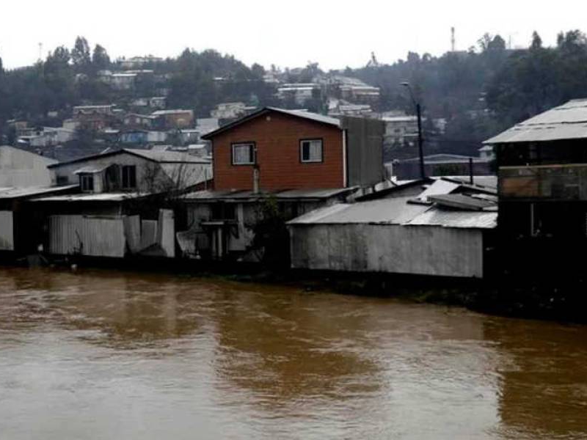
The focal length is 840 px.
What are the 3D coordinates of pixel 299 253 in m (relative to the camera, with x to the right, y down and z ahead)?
(0.18, 0.94, 23.63)

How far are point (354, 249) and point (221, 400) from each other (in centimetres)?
1036

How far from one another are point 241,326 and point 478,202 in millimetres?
7774

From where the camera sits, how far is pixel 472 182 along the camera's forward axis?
26425 millimetres

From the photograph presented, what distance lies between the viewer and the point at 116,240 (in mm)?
27778

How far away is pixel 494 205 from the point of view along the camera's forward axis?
21812mm

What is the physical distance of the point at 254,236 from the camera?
985 inches

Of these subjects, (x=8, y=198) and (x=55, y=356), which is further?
(x=8, y=198)

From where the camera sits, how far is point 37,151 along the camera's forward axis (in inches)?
2744

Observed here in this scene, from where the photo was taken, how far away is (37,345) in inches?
647

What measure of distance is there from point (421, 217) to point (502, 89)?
41.4 metres

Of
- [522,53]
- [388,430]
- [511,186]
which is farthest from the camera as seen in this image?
[522,53]

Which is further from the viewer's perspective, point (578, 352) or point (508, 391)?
point (578, 352)

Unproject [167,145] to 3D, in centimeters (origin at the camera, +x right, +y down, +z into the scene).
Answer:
(-1141, -675, 7584)

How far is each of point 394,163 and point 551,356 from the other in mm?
32789

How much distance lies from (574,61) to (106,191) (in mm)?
36955

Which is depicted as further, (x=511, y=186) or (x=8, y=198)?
(x=8, y=198)

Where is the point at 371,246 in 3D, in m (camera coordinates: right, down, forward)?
(2.07, 0.71, 22.18)

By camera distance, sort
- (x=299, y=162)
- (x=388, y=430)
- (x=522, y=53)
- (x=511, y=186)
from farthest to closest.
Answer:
(x=522, y=53) → (x=299, y=162) → (x=511, y=186) → (x=388, y=430)

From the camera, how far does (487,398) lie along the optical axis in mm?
12729

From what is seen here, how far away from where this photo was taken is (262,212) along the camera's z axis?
24837 millimetres

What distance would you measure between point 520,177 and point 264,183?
406 inches

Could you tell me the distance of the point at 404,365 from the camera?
14.7m
